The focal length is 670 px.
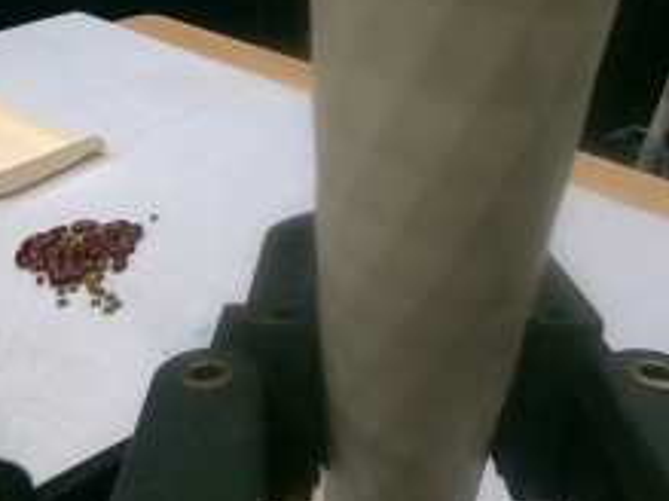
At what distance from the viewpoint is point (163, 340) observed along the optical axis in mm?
320

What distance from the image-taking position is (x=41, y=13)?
1358mm

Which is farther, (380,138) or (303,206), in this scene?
(303,206)

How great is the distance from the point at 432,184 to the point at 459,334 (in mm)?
18

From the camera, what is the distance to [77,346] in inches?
12.40

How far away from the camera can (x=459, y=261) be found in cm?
6.0

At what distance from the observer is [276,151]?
48.7 centimetres

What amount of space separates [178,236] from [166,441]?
1.114 feet

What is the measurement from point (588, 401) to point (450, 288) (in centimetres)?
2.5

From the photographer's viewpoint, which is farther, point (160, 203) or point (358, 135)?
point (160, 203)

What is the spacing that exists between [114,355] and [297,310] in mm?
254

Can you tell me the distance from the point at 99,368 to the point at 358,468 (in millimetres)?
251

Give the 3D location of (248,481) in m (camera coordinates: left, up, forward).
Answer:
(0.007, -0.020, 0.057)

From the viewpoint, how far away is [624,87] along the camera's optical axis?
1.667 metres

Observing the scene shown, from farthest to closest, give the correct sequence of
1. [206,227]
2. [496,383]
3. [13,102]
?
[13,102] > [206,227] > [496,383]

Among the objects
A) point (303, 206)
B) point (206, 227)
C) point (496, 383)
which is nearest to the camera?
point (496, 383)

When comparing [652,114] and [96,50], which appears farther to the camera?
[652,114]

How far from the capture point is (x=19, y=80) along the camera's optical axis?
564 mm

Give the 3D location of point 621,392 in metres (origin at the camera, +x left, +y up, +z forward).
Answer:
(-0.030, -0.015, 0.068)

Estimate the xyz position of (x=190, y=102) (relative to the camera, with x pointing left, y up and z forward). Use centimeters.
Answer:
(11.8, 12.2, 54.8)

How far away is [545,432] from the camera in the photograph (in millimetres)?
80

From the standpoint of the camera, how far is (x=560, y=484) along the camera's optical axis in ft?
0.269

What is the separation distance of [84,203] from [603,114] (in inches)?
63.73
